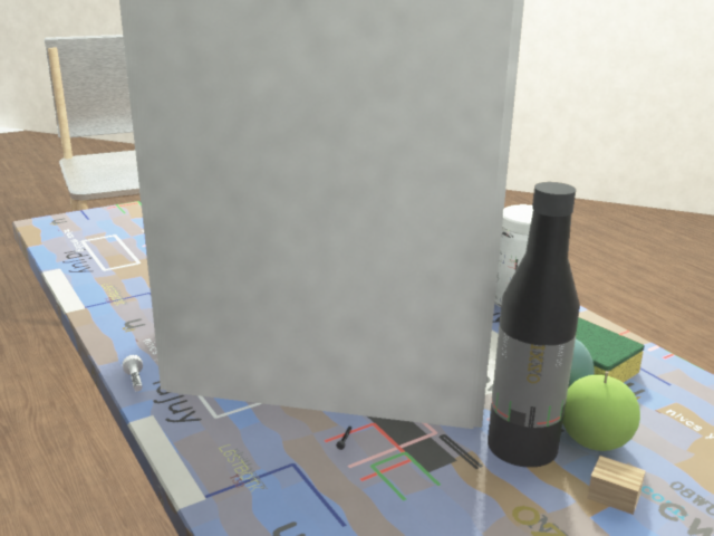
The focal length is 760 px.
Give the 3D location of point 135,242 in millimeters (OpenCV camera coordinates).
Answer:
(-308, -35, 1053)

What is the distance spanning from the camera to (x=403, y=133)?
1.887 ft

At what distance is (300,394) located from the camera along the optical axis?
2.261 feet

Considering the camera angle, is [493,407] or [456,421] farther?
[456,421]

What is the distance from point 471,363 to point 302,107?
25.5cm

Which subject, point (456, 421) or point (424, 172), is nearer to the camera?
point (424, 172)

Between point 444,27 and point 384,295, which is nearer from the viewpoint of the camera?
point 444,27

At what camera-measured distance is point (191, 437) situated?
0.653 m

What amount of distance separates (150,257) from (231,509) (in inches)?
9.06

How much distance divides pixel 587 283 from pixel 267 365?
2.304 m

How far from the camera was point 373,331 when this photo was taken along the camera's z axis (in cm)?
64.9

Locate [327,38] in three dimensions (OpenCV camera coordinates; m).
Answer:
(-0.022, -0.169, 0.557)

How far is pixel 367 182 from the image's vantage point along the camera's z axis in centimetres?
59.6

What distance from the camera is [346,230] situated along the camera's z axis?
0.616 metres

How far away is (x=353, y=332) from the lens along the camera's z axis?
0.653 meters

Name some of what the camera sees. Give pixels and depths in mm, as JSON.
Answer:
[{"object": "bottle", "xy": [536, 337], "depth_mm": 574}, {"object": "block", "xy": [616, 485], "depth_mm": 572}, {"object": "bolt", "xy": [133, 370], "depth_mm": 725}]

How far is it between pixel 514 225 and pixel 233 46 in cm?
39.6

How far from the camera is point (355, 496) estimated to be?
0.588 meters
